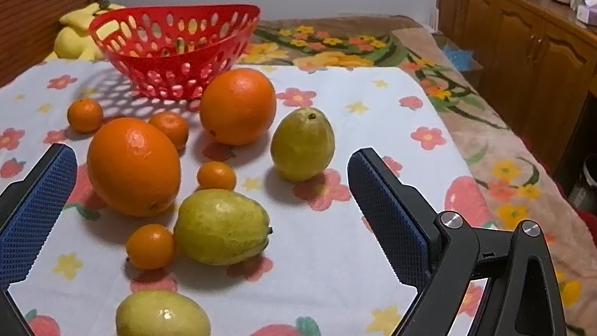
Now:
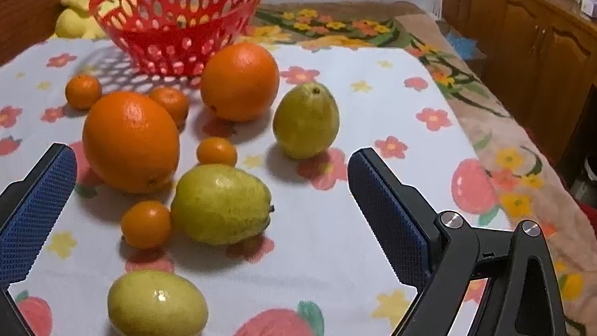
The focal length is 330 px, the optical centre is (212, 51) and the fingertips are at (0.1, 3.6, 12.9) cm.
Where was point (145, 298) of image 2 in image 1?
[151, 316]
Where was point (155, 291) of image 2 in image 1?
[160, 310]
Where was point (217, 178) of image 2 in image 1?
[217, 203]
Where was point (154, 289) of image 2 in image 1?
[160, 308]
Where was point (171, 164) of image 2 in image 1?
[173, 188]
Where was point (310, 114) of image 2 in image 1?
[306, 140]
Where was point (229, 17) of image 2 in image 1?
[226, 41]
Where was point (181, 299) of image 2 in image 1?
[185, 317]
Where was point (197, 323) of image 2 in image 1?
out of view
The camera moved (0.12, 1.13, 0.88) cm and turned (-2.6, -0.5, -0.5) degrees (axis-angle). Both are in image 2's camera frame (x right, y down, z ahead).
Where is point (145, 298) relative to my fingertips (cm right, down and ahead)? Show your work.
In image 1: (151, 316)
Lens distortion: too large to triangulate
Depth by eye ~ 12.8 cm
Right of the camera ~ -3.3 cm
Down from the camera ~ 12.3 cm
Offset = (right, down, depth) - fingertips = (-3.3, 12.3, 12.8) - (0.1, 3.6, 12.9) = (-3.4, 8.7, -0.1) cm
Between the fingers? no
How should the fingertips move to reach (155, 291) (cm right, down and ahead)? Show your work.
In image 1: (160, 310)
Lens distortion: too large to triangulate
Depth by eye ~ 13.3 cm
Right of the camera ~ -2.9 cm
Down from the camera ~ 12.1 cm
Offset = (right, down, depth) - fingertips = (-2.9, 12.1, 13.3) - (0.1, 3.6, 12.9) = (-3.0, 8.5, 0.4) cm
Between the fingers? no
